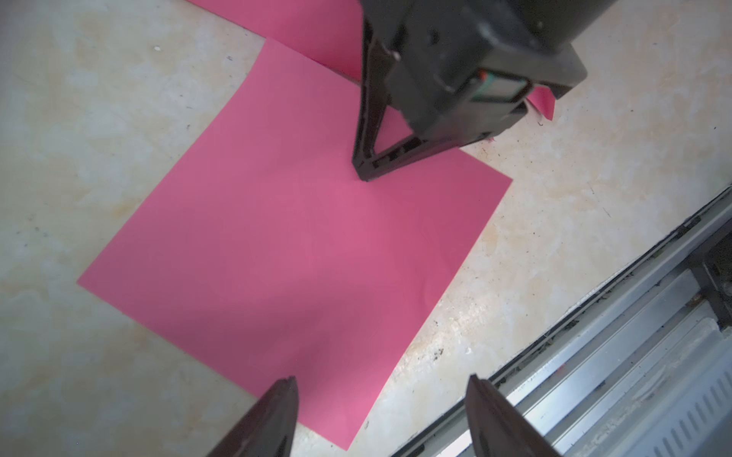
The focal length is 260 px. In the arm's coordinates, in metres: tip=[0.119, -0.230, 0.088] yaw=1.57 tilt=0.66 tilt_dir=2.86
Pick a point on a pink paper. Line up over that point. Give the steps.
Pink paper: at (286, 267)
Where the gripper would land: (347, 338)
Offset right in the picture: about -0.040 m
Offset up in the picture: about 0.043 m
Picture right, in the arm's axes = (cos(yaw), sin(yaw)) = (cos(1.57), sin(1.57)) = (0.001, 1.000)
Picture up, in the arm's axes = (-sin(yaw), cos(yaw)) = (-1.000, 0.001)
Move = offset right * picture right + offset up * picture up = -0.040 * (0.001, 1.000) + 0.043 * (-1.000, 0.001) = (-0.043, -0.040) m
Goal = tip + move = (0.119, -0.230) + (-0.043, -0.040) = (0.076, -0.270) m
Length of the move = sqrt((-0.043)^2 + (-0.040)^2) = 0.059 m
Lined up before the move (within 0.02 m)? 0.059 >= 0.02, so no
